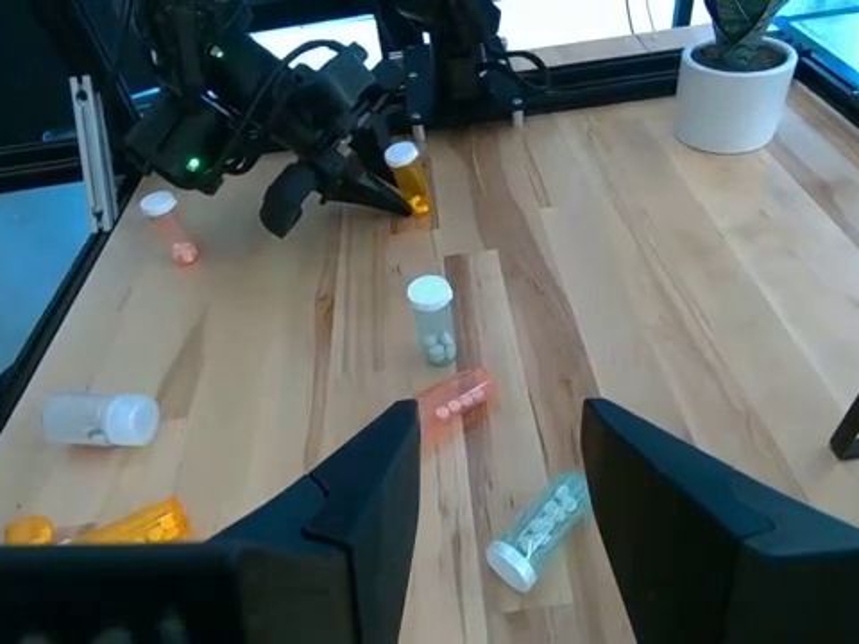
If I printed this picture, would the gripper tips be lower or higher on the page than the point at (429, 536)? higher
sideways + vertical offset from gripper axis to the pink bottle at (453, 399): 1.2 cm to the left, then 11.6 cm down
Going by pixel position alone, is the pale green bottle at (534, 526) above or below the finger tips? below
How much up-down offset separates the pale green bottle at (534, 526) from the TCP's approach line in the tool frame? 14.1 cm down
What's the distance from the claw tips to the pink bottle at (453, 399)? 25.6 cm
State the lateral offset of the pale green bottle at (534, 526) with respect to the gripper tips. 2.8 cm to the right
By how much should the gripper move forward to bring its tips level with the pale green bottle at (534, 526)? 14.0 cm
